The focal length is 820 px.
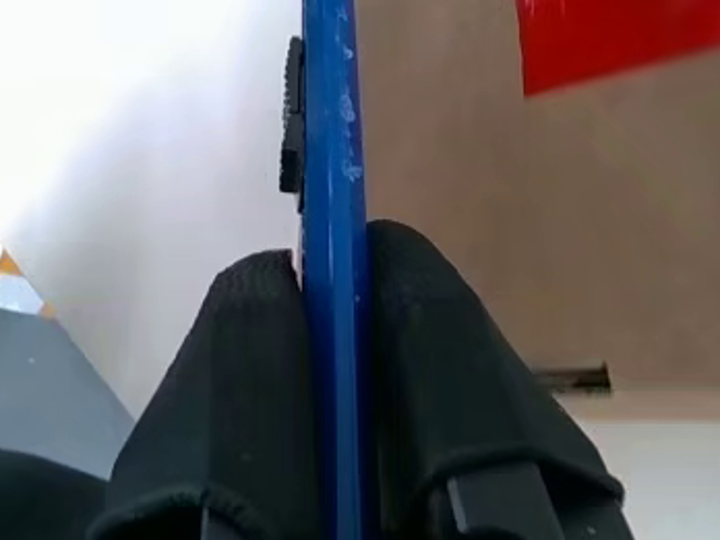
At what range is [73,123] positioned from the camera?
0.372m

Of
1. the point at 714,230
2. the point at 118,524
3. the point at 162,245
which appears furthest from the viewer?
the point at 162,245

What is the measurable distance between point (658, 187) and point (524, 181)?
0.025 m

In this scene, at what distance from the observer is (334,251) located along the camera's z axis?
0.256ft

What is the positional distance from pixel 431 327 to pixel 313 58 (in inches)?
1.48

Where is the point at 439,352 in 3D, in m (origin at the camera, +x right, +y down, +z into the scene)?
(0.006, 0.007, 0.068)

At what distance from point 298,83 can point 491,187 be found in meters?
0.073

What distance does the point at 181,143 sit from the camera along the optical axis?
32.1 cm

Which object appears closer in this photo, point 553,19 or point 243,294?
point 243,294

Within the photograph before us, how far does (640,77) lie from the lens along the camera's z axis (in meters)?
0.147

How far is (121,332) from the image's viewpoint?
32.1cm

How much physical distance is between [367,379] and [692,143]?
93 millimetres

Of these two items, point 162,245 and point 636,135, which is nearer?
point 636,135

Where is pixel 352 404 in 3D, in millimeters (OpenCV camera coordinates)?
(-1, 11, 69)

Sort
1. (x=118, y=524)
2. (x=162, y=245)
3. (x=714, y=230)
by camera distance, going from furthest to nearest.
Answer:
(x=162, y=245) → (x=714, y=230) → (x=118, y=524)

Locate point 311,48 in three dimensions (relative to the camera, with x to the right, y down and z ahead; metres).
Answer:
(-0.006, -0.026, 0.093)

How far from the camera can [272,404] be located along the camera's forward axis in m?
0.064

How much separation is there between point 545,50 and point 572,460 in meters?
0.113

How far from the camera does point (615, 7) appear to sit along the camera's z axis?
0.499ft

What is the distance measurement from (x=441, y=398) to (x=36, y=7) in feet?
1.395

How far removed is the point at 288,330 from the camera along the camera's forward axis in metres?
0.072

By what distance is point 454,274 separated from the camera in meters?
0.079

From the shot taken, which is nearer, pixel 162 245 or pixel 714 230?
pixel 714 230
